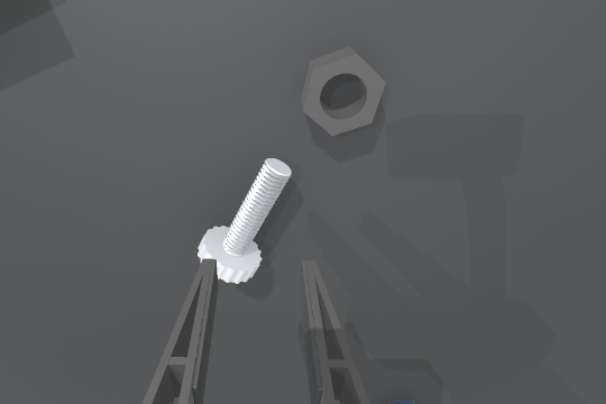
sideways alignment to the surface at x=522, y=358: 6 inches to the right
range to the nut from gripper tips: 3 inches
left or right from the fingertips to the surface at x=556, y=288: right
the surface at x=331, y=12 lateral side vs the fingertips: right
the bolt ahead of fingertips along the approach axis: 2 inches
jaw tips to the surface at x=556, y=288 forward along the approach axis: 3 inches
